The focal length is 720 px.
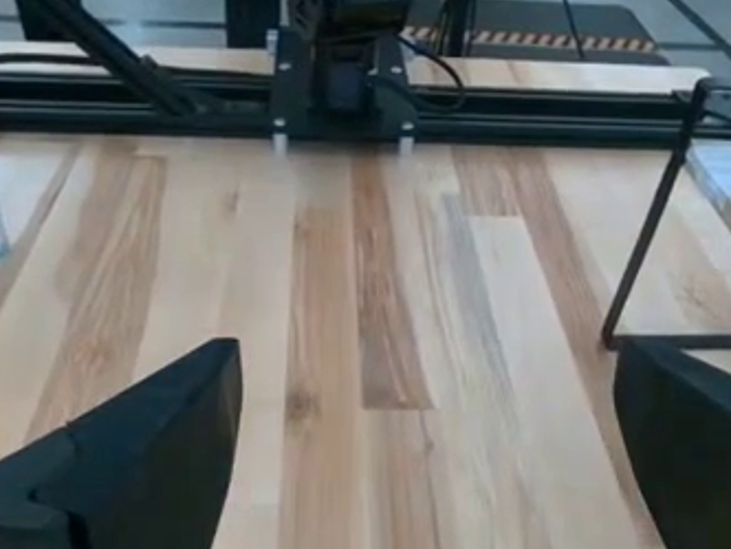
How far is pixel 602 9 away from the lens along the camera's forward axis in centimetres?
315.2

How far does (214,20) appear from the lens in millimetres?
2624

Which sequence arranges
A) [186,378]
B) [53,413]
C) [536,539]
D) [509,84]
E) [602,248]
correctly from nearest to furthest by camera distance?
[186,378] → [536,539] → [53,413] → [602,248] → [509,84]

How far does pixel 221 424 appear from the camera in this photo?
95 mm

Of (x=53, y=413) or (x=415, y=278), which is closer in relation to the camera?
(x=53, y=413)

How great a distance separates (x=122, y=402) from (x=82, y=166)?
1.755ft

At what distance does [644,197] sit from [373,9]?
0.874 ft

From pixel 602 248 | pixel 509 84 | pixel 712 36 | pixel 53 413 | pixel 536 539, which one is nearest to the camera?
pixel 536 539

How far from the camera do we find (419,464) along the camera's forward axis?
0.379m

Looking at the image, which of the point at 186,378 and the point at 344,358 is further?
the point at 344,358

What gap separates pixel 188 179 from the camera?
564mm

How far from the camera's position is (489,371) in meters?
0.432

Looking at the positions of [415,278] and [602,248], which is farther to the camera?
[602,248]

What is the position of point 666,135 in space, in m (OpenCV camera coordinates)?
(0.271, -0.126, 0.640)

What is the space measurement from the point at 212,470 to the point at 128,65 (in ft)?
1.790

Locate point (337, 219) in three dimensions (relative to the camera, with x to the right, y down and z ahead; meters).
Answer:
(-0.021, -0.042, 0.535)

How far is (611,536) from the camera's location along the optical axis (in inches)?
13.94

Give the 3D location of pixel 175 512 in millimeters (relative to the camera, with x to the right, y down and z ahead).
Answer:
(-21, 26, 80)

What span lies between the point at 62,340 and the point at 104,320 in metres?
0.027

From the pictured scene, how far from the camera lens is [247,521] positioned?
34.9cm

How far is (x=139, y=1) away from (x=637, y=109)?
2.498 metres

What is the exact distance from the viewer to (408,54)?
29.19 inches

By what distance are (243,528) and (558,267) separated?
0.927 ft
